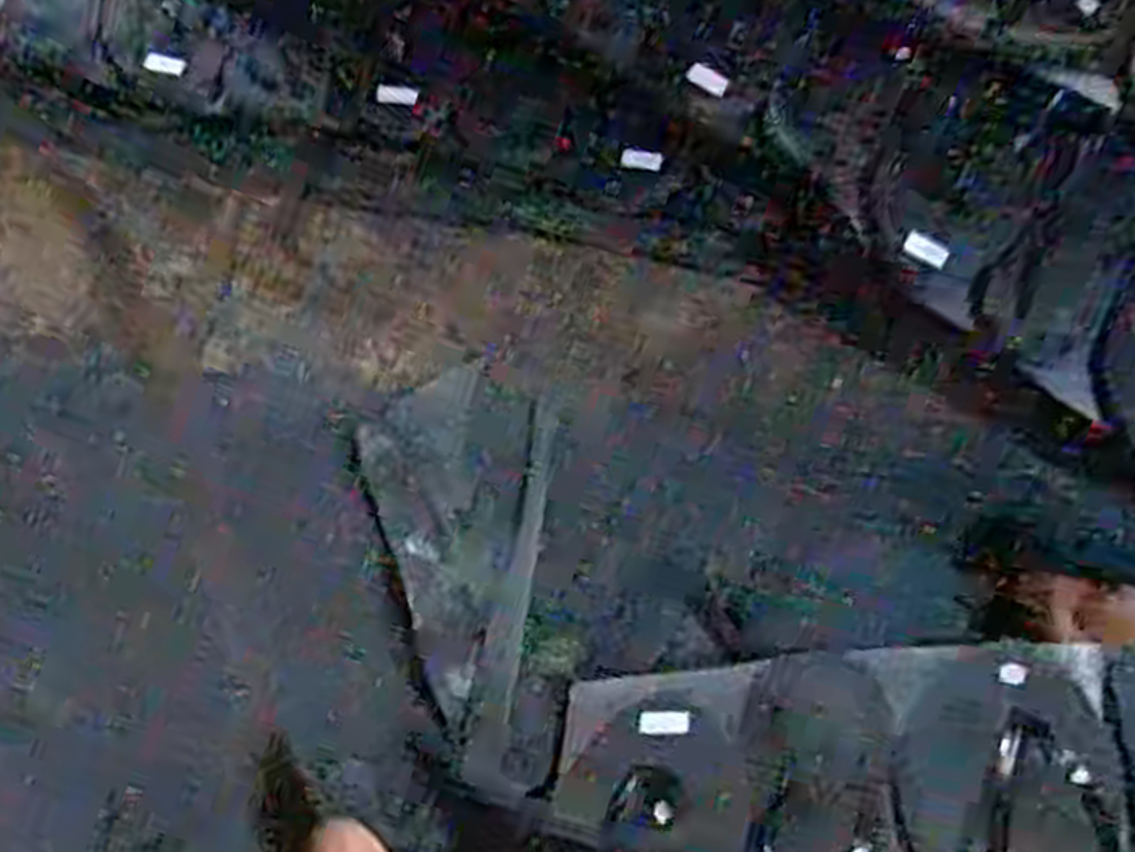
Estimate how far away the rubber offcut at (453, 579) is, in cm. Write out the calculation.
Edges: (498, 381), (471, 781)
True span: about 22.9 cm
Span in pixels = sqrt((498 - 471)^2 + (781 - 381)^2) = 401 px
Focal length: about 1240 px
Distance from the camera = focal length * true span / span in pixels = 1240 * 22.9 / 401 = 70.8 cm
